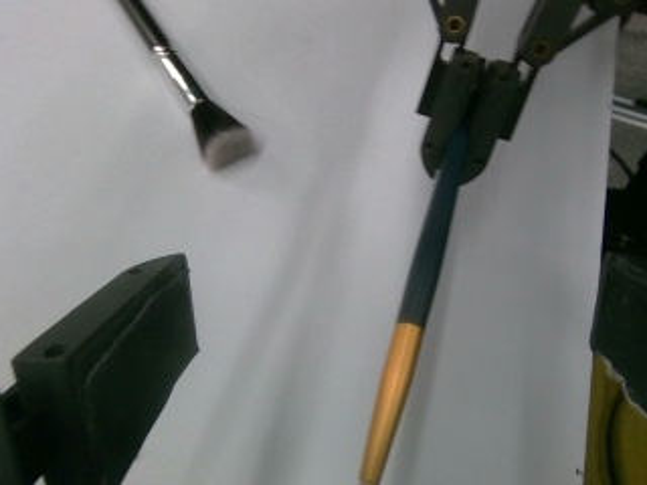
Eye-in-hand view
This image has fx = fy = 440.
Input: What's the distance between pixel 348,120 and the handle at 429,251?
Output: About 0.128 m.
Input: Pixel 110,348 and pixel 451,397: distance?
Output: About 0.145 m.
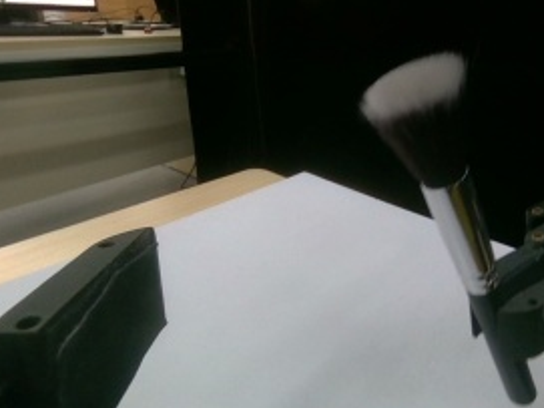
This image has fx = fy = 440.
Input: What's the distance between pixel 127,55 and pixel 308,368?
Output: About 1.077 m.
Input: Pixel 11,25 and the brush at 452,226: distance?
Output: About 1.782 m.
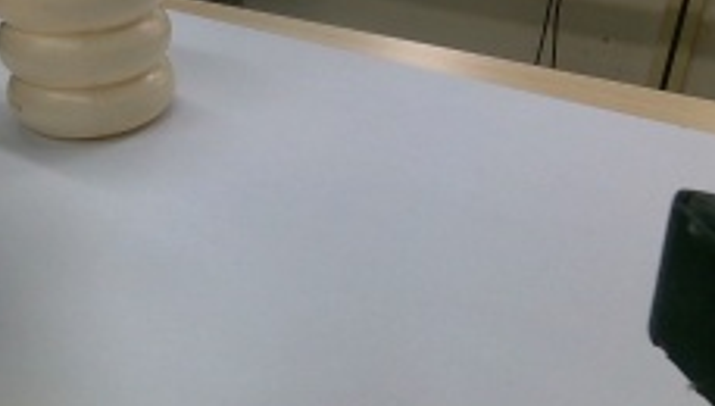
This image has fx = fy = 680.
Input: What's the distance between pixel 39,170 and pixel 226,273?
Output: About 0.142 m.
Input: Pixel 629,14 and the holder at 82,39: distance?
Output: About 1.316 m.
